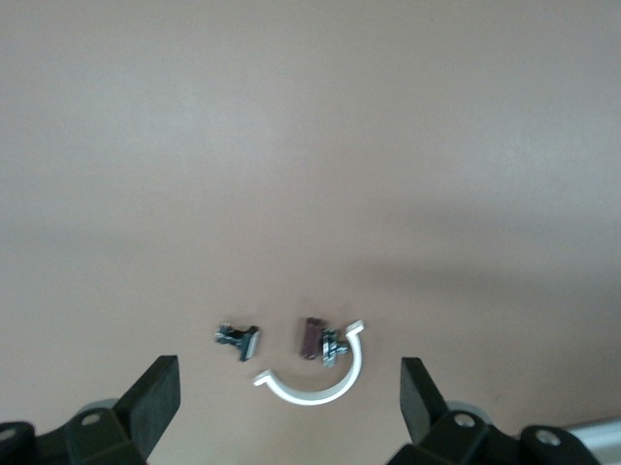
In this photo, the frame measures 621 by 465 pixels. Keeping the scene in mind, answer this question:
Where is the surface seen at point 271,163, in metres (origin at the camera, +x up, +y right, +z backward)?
(0.110, -0.063, -0.561)

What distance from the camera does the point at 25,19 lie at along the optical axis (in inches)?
20.87

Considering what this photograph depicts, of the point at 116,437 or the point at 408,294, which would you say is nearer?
the point at 116,437

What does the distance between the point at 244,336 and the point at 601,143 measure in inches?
23.91

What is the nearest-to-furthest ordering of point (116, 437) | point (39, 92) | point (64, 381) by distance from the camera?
point (116, 437)
point (39, 92)
point (64, 381)

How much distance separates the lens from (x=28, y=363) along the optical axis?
63.1 centimetres

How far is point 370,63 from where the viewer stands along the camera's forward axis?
53.1 cm

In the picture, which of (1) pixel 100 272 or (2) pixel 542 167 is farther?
(1) pixel 100 272

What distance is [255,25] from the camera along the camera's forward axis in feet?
1.72

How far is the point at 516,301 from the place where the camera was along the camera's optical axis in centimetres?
59.4

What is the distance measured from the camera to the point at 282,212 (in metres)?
0.57

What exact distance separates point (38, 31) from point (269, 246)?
0.45 meters

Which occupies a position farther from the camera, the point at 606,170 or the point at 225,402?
the point at 225,402

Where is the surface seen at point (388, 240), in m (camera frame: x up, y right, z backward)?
(-0.006, 0.115, -0.579)

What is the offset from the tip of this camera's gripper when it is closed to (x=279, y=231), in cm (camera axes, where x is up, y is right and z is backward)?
(7.1, -4.1, -41.6)

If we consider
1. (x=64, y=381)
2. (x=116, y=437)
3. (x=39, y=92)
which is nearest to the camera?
(x=116, y=437)

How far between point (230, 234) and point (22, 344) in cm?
40.5

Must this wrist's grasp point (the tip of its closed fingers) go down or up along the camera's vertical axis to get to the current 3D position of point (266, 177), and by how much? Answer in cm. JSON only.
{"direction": "up", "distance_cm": 15.1}

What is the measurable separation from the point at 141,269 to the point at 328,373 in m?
0.35

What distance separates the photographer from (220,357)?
2.042 ft

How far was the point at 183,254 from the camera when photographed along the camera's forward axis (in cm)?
59.0

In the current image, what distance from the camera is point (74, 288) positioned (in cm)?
60.5

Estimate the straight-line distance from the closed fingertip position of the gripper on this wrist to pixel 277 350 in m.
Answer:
0.47

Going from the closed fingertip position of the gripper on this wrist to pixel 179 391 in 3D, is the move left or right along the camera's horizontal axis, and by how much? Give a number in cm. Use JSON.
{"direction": "left", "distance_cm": 4.9}

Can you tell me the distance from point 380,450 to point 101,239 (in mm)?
585

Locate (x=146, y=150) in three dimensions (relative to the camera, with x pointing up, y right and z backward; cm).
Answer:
(12.9, -25.1, -56.1)

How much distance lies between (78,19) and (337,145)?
0.41 meters
